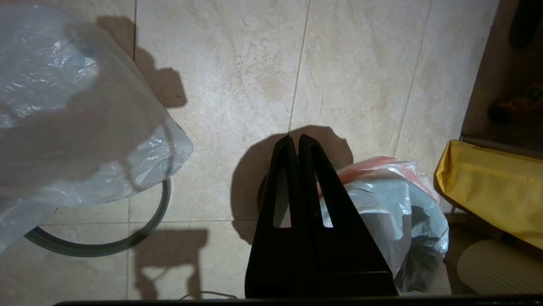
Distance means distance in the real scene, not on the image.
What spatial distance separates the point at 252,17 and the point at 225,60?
0.304ft

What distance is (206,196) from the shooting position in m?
0.59

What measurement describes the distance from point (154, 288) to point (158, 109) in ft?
1.31

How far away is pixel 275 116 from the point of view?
56.8 centimetres

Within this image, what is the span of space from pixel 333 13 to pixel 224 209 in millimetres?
458

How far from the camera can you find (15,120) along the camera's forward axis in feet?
1.17

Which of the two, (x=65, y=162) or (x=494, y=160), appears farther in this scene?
(x=494, y=160)

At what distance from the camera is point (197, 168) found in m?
0.56

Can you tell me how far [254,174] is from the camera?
604mm

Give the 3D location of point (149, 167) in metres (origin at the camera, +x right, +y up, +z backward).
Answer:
(-0.205, -0.018, -0.467)

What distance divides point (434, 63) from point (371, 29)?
180 millimetres

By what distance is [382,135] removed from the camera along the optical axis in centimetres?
63.9

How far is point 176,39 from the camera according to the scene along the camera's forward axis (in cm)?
47.8

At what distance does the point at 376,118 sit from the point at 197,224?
45.9cm

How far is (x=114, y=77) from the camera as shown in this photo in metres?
0.41

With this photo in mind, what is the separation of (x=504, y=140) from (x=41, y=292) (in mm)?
1101

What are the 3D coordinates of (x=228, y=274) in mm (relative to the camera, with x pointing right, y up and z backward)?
(-103, -281, -658)

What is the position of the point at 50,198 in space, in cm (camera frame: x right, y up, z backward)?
(-32.1, -6.1, -39.9)

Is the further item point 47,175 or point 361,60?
point 361,60

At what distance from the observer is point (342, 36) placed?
21.64 inches

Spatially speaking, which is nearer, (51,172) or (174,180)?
(51,172)
